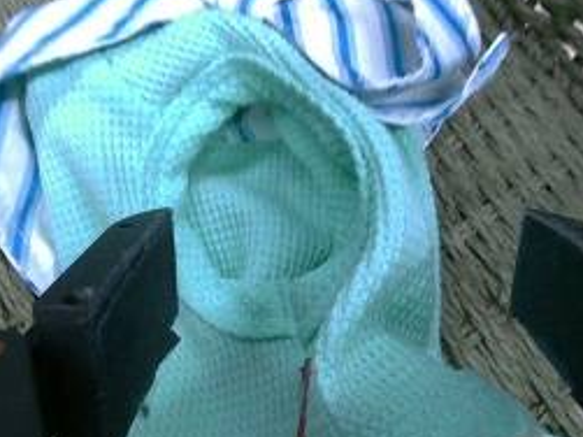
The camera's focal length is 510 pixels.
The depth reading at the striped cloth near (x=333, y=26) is 13.1 cm.
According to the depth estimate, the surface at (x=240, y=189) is 13.9 cm from the camera.
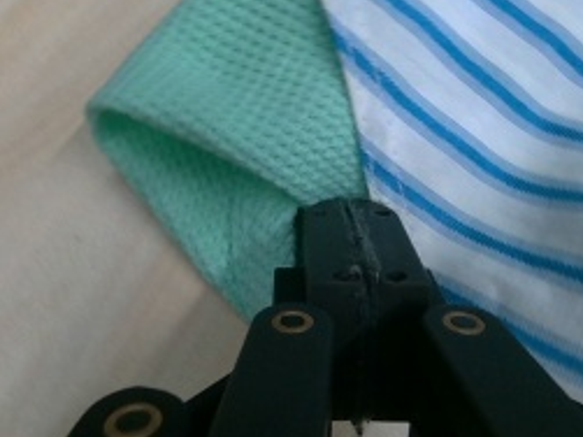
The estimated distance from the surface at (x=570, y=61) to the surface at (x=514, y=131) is 2.3 cm.
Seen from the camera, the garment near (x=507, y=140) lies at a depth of 9.8 cm.
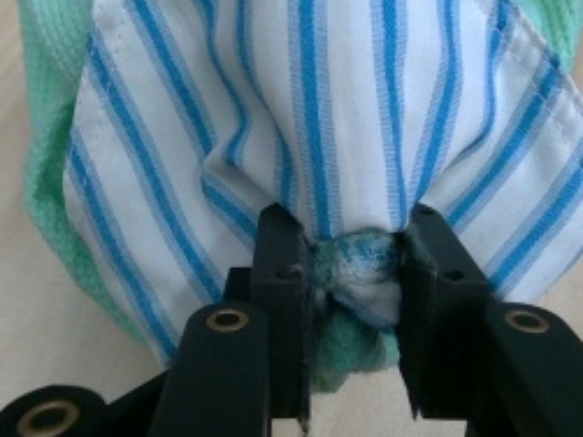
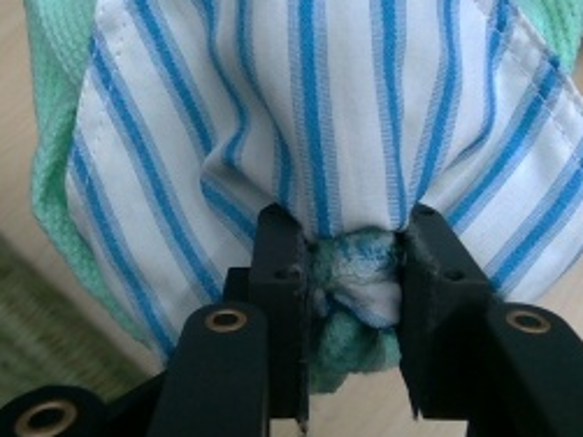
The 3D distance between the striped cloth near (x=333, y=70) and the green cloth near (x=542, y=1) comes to 6.0 cm.
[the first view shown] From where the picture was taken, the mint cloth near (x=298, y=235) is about 13.2 cm away.
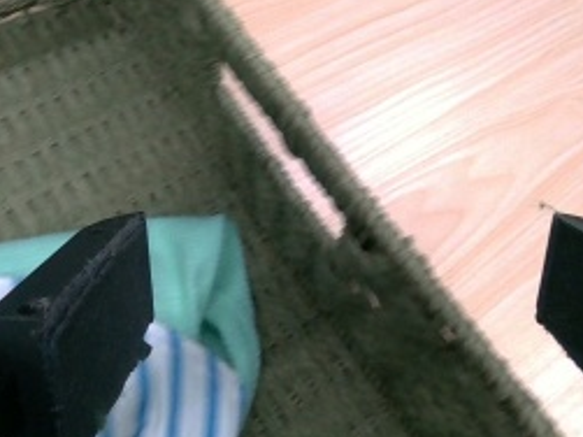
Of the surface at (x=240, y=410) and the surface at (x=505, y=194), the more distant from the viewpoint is the surface at (x=505, y=194).
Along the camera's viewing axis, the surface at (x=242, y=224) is 25.5 cm out.
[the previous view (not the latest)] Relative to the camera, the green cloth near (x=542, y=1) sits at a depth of 10.9 cm.
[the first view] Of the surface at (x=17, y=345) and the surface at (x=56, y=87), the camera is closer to the surface at (x=17, y=345).
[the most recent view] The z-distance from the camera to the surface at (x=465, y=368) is 13.3 cm.
